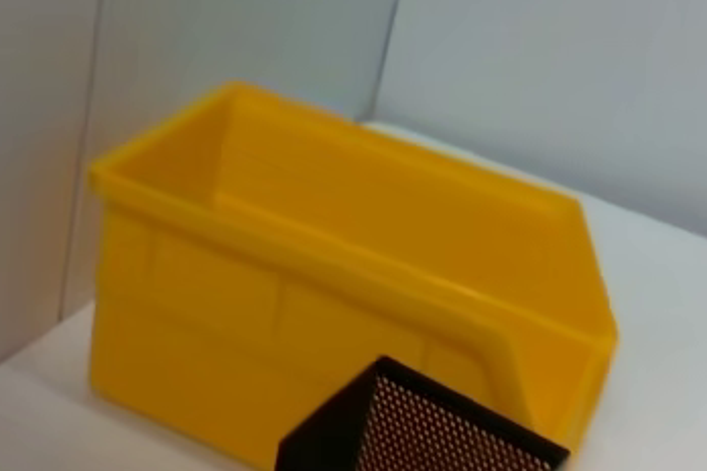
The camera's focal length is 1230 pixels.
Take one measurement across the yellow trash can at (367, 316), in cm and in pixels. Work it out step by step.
Real size ≈ 23.0 cm
Edge pixels: (103, 225), (596, 396)
Size in pixels = √((596 - 103)² + (396 - 225)²) = 522 px
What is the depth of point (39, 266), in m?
0.59
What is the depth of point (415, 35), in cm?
93.1
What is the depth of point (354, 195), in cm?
61.4
